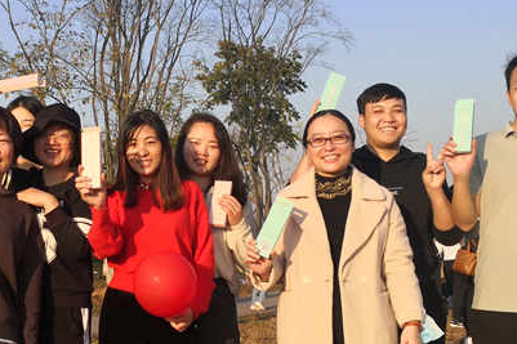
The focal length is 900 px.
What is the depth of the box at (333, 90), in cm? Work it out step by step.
Endpoints: (338, 72), (325, 109)
Actual span ≈ 15.1 cm
Apparent span = √((338 - 325)² + (109 - 72)²) = 39 px
Depth = focal length · actual span / apparent span = 900 · 15.1 / 39 = 348.5 cm
